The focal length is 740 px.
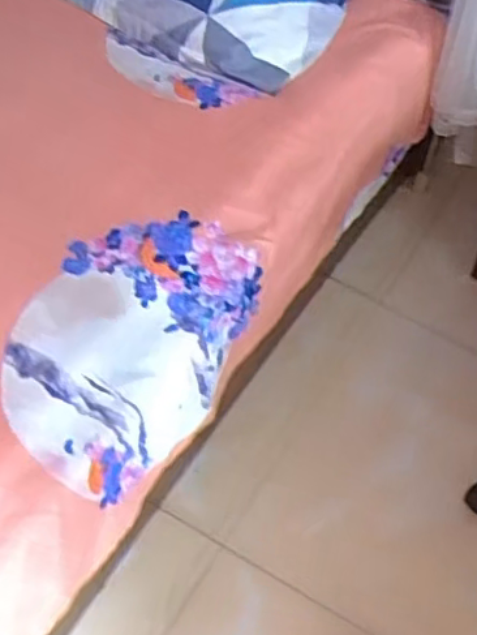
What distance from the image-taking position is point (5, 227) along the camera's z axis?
1103 mm

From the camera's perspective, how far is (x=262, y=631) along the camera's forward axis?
1.20m

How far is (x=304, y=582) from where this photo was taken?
1245 millimetres

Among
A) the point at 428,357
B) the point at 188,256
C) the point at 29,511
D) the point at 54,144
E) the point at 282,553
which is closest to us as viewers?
the point at 29,511

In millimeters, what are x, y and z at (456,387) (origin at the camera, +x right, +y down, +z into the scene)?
(449, 146, 1468)

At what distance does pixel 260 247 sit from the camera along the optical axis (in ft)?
3.41

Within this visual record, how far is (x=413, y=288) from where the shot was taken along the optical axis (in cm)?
155.3

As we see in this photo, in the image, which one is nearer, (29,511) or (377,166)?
(29,511)

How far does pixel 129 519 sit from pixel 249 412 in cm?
47.2

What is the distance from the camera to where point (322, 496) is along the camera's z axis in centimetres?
135.0

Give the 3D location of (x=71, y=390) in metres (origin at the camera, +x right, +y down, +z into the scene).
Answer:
(-0.191, 0.086, 0.894)

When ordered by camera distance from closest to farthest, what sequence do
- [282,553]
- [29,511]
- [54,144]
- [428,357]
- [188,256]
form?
[29,511]
[188,256]
[54,144]
[282,553]
[428,357]

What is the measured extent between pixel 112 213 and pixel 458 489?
80.1 centimetres

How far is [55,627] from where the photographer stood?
3.009 feet

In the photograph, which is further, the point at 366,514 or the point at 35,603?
the point at 366,514

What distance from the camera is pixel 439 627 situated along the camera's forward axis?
1184mm

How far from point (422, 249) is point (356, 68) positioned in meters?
0.51

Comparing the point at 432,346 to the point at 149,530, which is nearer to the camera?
the point at 149,530

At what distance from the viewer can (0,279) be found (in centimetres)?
107.3

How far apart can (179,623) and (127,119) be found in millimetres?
797

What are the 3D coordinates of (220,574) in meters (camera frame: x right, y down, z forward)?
(-0.026, 0.428, 1.234)

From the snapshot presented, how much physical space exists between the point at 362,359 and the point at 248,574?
491 millimetres

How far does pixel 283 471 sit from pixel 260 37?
75.1 cm
